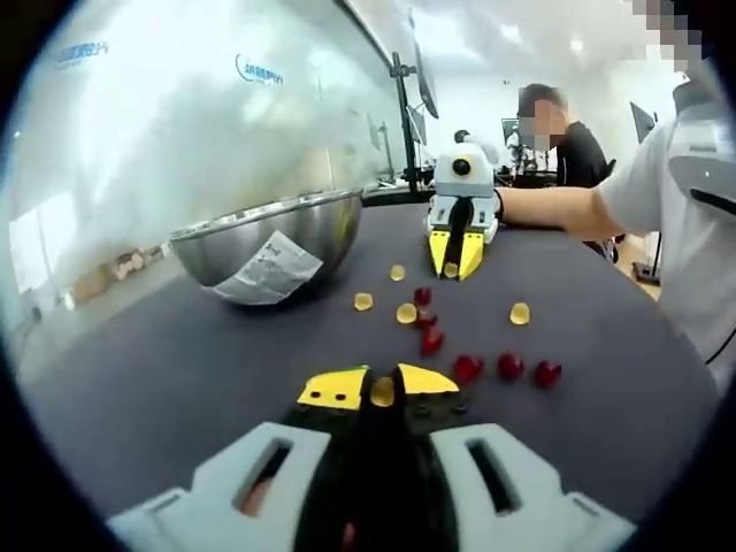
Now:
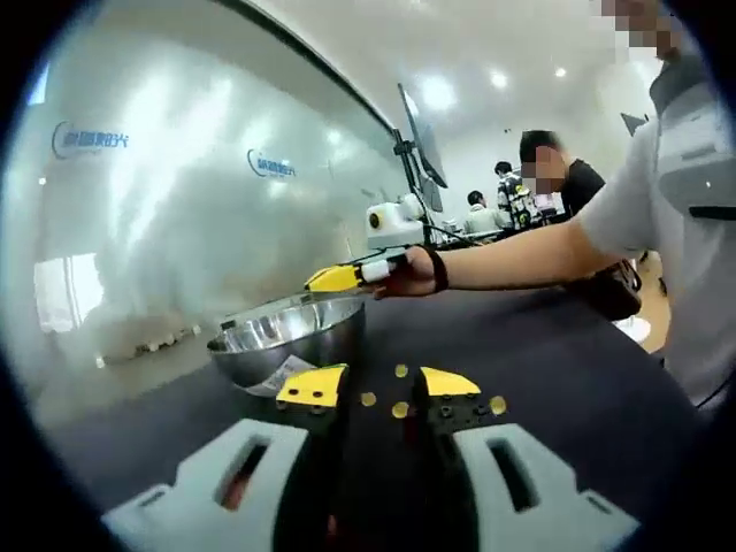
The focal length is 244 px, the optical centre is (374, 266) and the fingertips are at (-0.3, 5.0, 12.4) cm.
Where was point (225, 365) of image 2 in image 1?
[193, 258]
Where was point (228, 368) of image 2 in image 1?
[195, 264]
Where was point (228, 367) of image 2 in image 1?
[195, 262]
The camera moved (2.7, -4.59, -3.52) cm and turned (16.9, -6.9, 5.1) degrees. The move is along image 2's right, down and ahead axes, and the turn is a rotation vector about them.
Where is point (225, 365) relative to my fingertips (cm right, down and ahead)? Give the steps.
Match in image 1: (193, 258)
Lens distortion: too large to triangulate
Depth: about 18.8 cm
Right of the camera: about -14.3 cm
Down from the camera: about 9.5 cm
From the fingertips = (right, down, depth) - fingertips = (-14.3, 9.5, 18.8) - (-0.3, 5.0, 12.4) = (-14.0, 4.5, 6.4) cm
Would the fingertips close on that exact spot? no
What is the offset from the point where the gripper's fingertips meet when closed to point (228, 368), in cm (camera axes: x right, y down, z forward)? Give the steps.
Match in image 1: (195, 264)
Lens distortion: too large to triangulate
Depth: about 19.0 cm
Right of the camera: about -14.2 cm
Down from the camera: about 9.9 cm
From the fingertips = (right, down, depth) - fingertips = (-14.2, 9.9, 19.0) - (-0.3, 5.0, 12.4) = (-13.9, 4.9, 6.6) cm
Would the fingertips close on that exact spot? no
